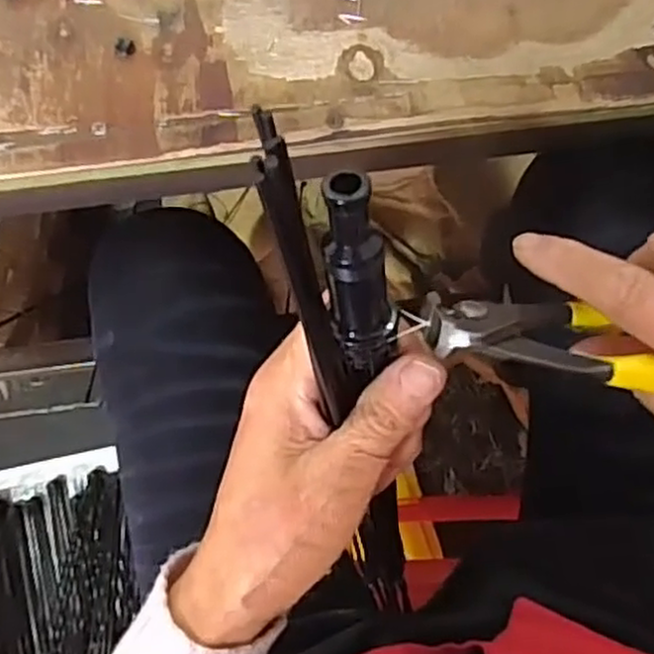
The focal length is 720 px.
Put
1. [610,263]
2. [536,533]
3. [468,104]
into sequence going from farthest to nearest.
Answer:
[536,533]
[468,104]
[610,263]

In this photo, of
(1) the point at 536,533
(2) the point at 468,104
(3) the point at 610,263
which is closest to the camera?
(3) the point at 610,263

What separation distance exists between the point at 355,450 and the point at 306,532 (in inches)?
1.30

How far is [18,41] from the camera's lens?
0.406 meters

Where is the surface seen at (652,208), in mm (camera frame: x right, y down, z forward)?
(207, -75, 444)

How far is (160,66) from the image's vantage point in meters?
0.398

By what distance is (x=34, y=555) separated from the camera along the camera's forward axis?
1.059 m

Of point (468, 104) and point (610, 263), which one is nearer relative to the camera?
point (610, 263)

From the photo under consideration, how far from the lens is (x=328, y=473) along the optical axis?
252 millimetres

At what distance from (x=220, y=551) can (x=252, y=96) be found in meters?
0.240

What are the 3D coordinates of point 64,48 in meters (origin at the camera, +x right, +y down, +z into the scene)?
(-0.146, -0.156, 0.404)

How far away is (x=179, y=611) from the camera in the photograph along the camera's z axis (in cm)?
27.5

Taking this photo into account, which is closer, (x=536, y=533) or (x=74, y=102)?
(x=74, y=102)

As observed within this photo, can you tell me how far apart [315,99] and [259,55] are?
0.042 m

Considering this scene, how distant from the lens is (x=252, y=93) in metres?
0.392

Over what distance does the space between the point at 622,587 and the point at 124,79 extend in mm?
413

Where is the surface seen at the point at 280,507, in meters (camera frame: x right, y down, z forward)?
(-0.015, 0.062, 0.257)

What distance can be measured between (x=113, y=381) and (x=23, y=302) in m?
0.608

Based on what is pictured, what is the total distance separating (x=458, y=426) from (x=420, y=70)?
2.444 feet

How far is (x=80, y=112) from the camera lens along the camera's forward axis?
395mm

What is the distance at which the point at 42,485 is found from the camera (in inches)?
42.63

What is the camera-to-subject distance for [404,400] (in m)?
0.246

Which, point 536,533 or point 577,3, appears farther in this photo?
point 536,533
